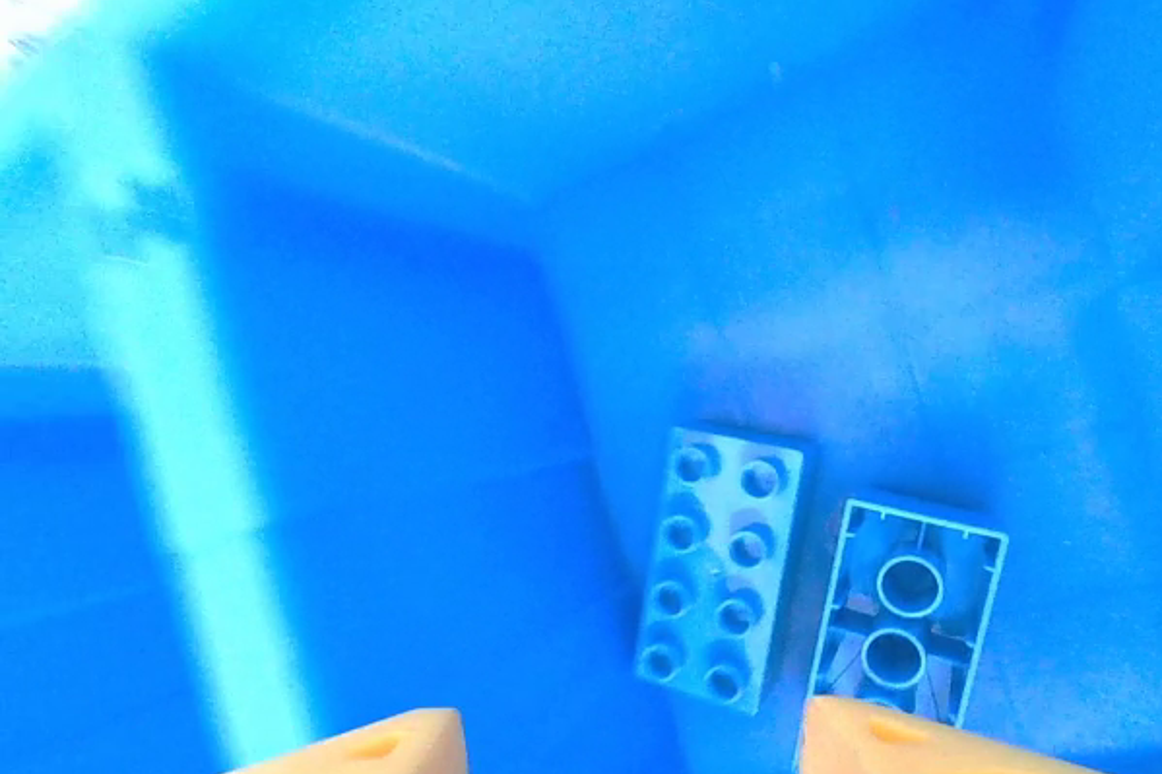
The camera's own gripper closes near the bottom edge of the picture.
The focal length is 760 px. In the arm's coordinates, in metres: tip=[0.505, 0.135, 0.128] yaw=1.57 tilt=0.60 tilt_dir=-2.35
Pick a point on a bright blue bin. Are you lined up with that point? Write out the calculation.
Bright blue bin: pixel (377, 284)
Where the gripper would land if it went straight down: (808, 581)
Error right in the image ~ -0.068 m
Error up in the image ~ 0.067 m
Image right, in the arm's axes = (cos(yaw), sin(yaw)) = (cos(1.57), sin(1.57)) = (0.001, 1.000)
Image up, in the arm's axes = (-sin(yaw), cos(yaw)) = (-1.000, 0.001)
Move = error right * image right + error up * image up = -0.068 * (0.001, 1.000) + 0.067 * (-1.000, 0.001) = (-0.067, -0.068) m
Goal = tip + move = (0.505, 0.135) + (-0.067, -0.068) = (0.438, 0.067) m
Length of the move = sqrt((-0.067)**2 + (-0.068)**2) = 0.095 m
Lined up (within 0.02 m)? 0.095 >= 0.02, so no
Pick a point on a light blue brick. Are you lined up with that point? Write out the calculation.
Light blue brick: pixel (730, 483)
Where the gripper would land if it went straight down: (808, 581)
Error right in the image ~ -0.014 m
Error up in the image ~ 0.024 m
Image right, in the arm's axes = (cos(yaw), sin(yaw)) = (cos(1.57), sin(1.57)) = (0.001, 1.000)
Image up, in the arm's axes = (-sin(yaw), cos(yaw)) = (-1.000, 0.001)
Move = error right * image right + error up * image up = -0.014 * (0.001, 1.000) + 0.024 * (-1.000, 0.001) = (-0.024, -0.014) m
Goal = tip + move = (0.505, 0.135) + (-0.024, -0.014) = (0.481, 0.121) m
Length of the move = sqrt((-0.024)**2 + (-0.014)**2) = 0.028 m
Lined up (within 0.02 m)? 0.028 >= 0.02, so no
